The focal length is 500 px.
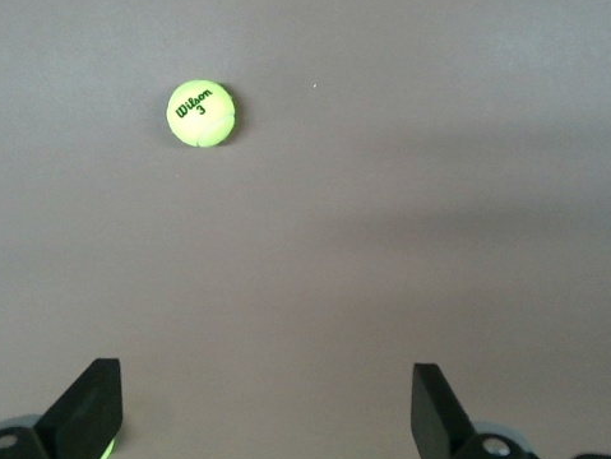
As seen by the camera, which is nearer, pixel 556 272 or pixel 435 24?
pixel 435 24

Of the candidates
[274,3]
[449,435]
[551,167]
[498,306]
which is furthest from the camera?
[498,306]

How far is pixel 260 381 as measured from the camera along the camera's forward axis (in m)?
0.621

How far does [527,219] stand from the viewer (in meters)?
0.574

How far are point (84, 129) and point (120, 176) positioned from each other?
6.4 centimetres

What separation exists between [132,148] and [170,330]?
0.222 metres

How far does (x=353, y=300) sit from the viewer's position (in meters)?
0.595

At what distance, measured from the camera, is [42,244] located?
0.572 meters

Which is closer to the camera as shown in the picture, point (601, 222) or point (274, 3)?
point (274, 3)

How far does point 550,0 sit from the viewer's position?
0.513m

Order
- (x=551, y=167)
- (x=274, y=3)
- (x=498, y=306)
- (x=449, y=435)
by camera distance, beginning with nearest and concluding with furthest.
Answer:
1. (x=449, y=435)
2. (x=274, y=3)
3. (x=551, y=167)
4. (x=498, y=306)

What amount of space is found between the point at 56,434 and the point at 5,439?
0.036 ft

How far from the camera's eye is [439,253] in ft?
1.909

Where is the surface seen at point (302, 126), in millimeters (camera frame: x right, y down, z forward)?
(-3, -114, 542)

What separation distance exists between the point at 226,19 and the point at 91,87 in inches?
6.52

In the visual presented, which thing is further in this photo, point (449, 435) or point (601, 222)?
point (601, 222)

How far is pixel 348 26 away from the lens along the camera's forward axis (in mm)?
517

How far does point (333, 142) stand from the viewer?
0.548 m

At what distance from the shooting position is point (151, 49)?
0.519 meters

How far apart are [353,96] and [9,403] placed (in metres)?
0.568

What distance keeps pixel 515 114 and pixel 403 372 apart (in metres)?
0.334

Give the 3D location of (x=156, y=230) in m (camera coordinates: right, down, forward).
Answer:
(-0.173, 0.000, 0.570)

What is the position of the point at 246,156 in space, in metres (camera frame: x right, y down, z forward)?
(-0.066, -0.082, 0.550)
